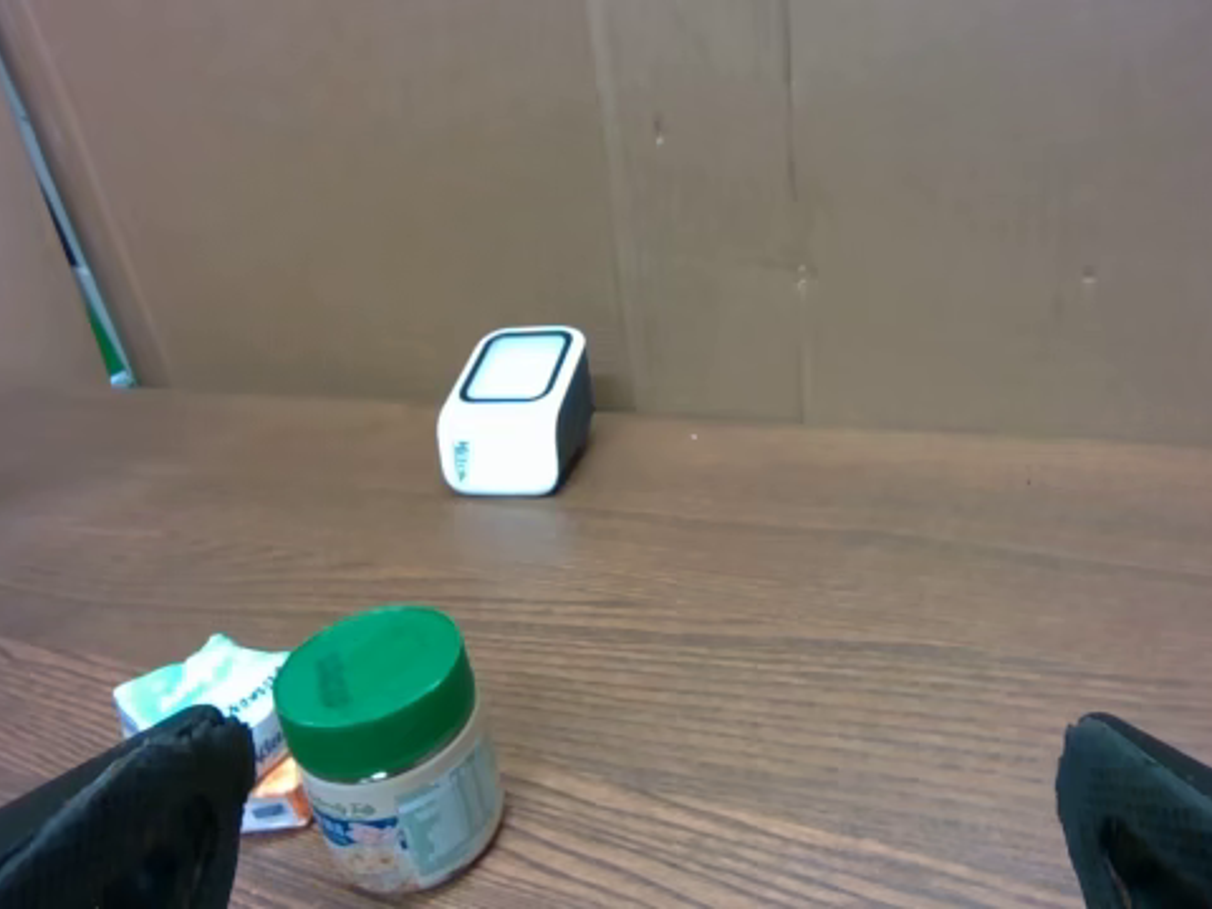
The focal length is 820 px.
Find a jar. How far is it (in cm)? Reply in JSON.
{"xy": [377, 698], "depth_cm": 26.9}
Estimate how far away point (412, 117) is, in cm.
67.8
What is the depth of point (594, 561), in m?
0.49
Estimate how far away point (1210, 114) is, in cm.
46.9
